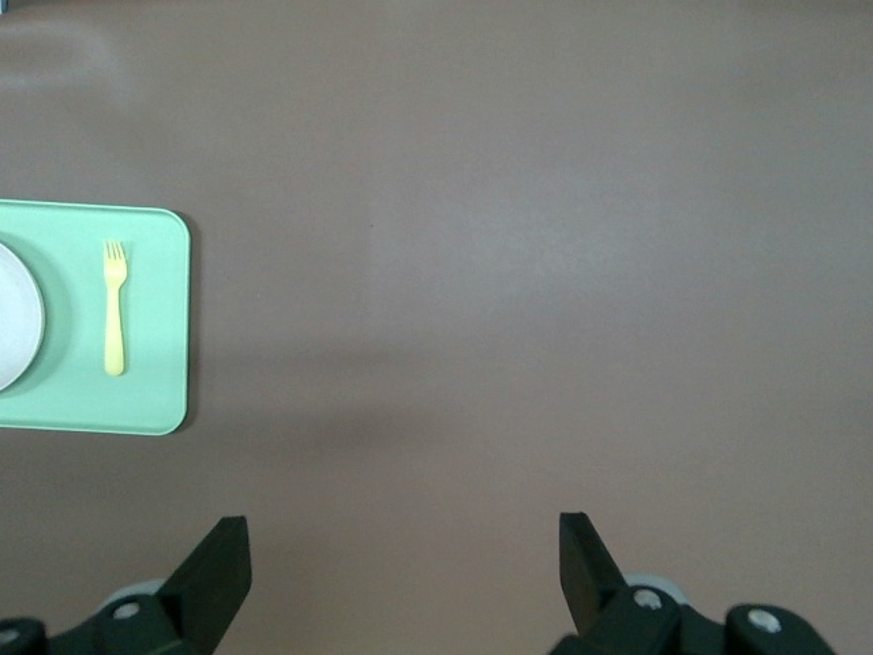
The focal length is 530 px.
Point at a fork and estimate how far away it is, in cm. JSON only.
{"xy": [116, 306], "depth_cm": 61.6}
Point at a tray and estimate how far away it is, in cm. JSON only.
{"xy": [152, 343], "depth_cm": 62.0}
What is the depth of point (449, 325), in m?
0.620
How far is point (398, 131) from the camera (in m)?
0.602
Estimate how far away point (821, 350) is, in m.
0.620
